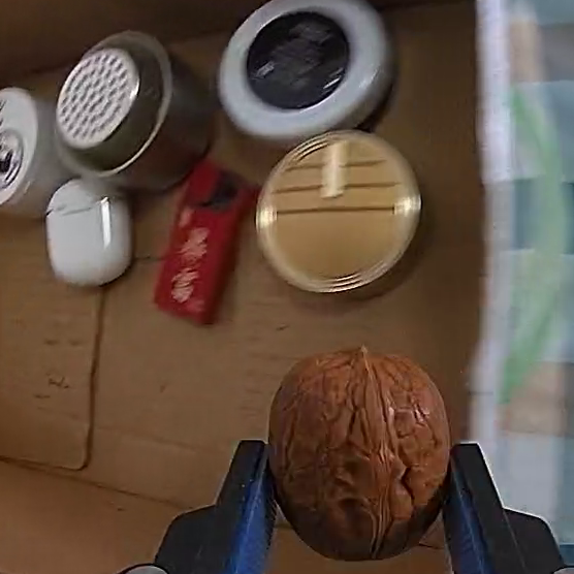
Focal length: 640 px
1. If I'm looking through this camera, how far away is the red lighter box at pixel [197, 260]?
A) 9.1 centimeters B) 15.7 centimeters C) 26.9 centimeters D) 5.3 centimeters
C
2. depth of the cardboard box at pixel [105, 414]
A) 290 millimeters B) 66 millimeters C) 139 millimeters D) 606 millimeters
A
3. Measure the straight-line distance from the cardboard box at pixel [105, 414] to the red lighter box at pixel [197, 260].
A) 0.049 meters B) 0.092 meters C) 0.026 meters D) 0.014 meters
B
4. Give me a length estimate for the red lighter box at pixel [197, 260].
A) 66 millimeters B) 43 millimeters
A
